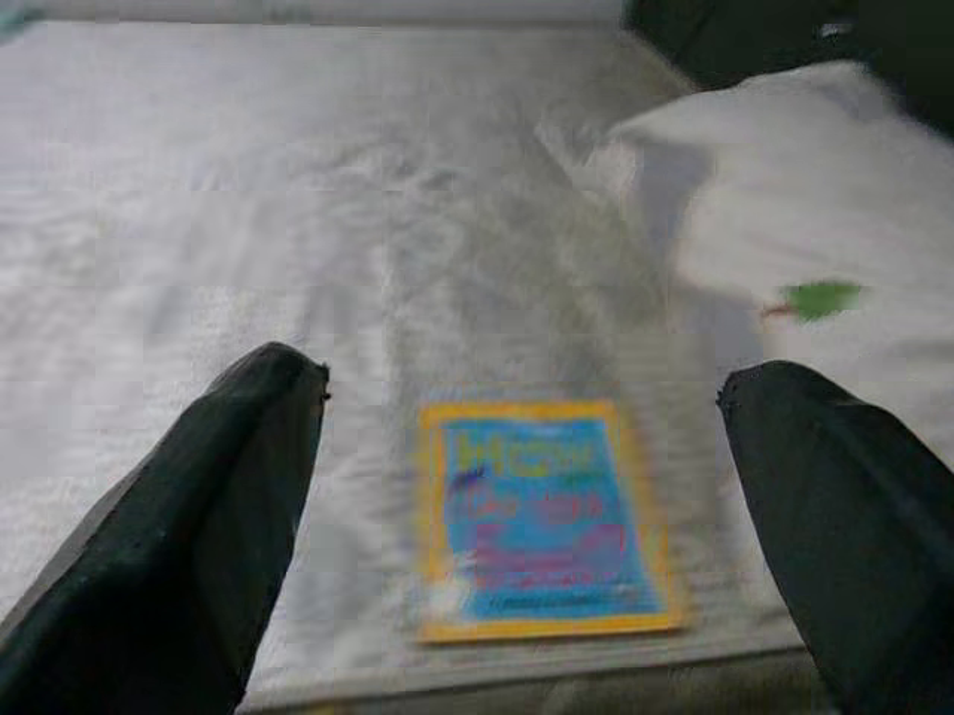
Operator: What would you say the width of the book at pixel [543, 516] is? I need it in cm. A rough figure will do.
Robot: 16 cm.
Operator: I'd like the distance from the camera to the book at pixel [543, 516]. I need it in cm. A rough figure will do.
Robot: 43 cm.
